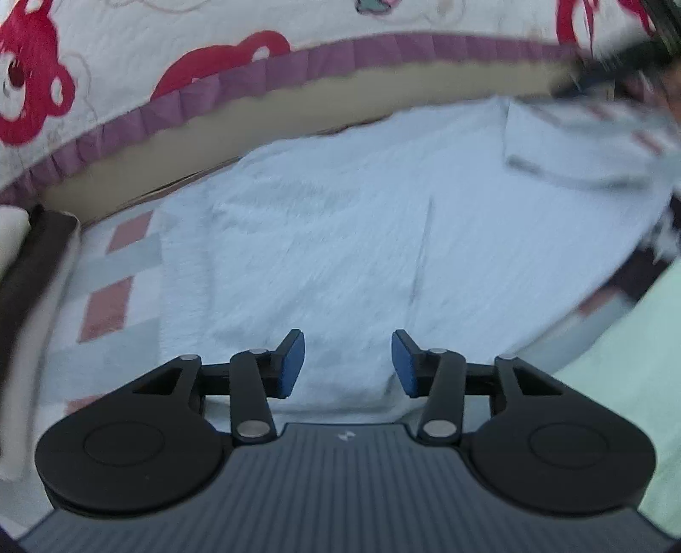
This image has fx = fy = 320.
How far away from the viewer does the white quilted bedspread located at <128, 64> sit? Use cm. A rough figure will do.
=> roughly 28cm
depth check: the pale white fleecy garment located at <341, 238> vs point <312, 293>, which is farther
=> the pale white fleecy garment located at <341, 238>
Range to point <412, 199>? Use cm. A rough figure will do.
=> roughly 30cm
